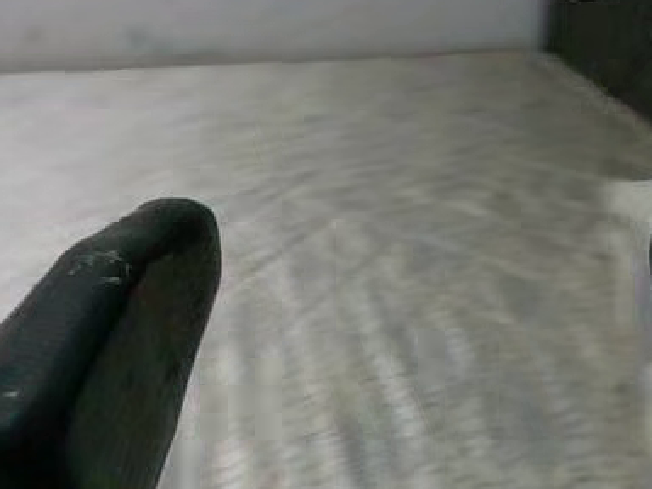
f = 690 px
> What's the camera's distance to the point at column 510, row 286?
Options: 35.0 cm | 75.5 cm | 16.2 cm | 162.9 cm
75.5 cm
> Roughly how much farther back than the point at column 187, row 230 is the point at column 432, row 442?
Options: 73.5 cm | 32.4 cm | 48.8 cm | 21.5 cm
48.8 cm
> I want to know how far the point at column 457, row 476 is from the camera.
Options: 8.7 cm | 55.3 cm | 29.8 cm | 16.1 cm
55.3 cm
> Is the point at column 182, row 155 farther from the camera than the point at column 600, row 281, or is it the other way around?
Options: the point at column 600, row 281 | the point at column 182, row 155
the point at column 182, row 155
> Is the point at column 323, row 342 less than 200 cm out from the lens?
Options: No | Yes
Yes
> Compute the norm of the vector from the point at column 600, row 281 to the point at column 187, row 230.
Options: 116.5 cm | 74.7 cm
74.7 cm
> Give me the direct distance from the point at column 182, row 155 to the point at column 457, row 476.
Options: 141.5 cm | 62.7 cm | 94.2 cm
62.7 cm
